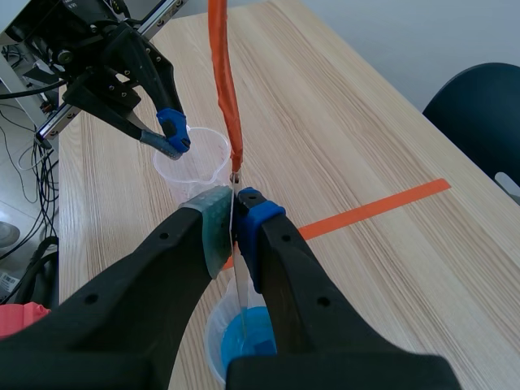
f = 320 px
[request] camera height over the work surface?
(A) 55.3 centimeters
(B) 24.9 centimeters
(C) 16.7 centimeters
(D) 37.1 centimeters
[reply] D
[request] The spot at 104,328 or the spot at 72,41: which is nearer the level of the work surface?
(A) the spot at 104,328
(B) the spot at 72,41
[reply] B
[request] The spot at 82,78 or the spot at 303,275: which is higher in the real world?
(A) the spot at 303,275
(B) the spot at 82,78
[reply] A
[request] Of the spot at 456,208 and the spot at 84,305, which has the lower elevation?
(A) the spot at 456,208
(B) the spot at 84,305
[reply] A
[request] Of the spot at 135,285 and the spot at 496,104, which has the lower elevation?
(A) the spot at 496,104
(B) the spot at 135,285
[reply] A
